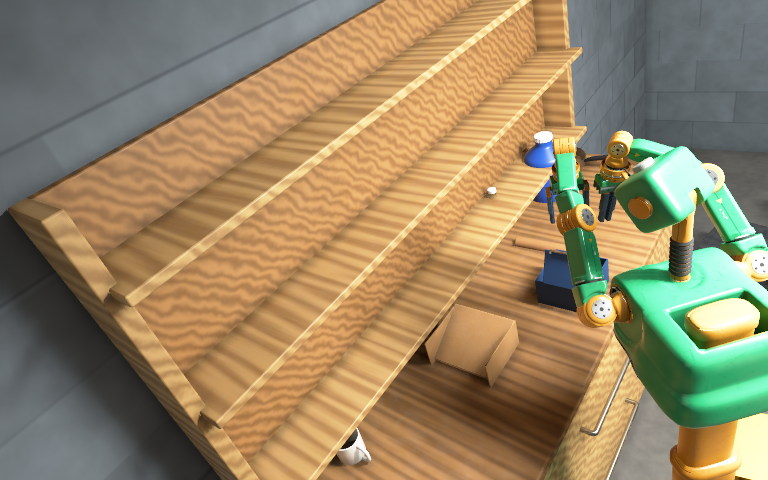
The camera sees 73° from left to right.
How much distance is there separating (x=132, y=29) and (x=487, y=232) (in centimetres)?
131.5

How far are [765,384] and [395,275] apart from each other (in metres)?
1.03

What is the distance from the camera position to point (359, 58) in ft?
4.75

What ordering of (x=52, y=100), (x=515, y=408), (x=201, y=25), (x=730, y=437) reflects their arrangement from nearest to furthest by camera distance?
(x=52, y=100)
(x=201, y=25)
(x=730, y=437)
(x=515, y=408)

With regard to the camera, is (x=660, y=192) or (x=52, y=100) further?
(x=660, y=192)

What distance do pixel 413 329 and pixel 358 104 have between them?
707 mm

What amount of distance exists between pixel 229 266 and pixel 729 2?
3520 mm

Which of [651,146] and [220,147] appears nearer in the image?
[220,147]

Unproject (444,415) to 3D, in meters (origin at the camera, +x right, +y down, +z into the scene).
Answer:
(0.179, 0.519, 1.548)

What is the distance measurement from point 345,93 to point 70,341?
870mm

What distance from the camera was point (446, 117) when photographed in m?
1.83

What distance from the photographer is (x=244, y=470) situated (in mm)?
1203

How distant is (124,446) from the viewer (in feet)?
3.73

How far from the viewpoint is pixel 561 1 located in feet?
6.89

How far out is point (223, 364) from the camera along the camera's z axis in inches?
46.32

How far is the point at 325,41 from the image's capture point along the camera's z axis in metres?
1.34

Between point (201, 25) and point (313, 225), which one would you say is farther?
point (313, 225)

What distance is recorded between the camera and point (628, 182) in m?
1.06

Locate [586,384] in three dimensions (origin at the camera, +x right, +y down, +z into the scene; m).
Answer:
(0.585, 0.418, 1.513)

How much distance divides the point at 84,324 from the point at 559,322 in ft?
4.45

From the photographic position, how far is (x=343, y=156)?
146.4 centimetres

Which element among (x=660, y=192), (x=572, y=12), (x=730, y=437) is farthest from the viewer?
(x=572, y=12)

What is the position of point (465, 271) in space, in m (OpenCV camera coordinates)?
(0.277, 0.107, 1.778)
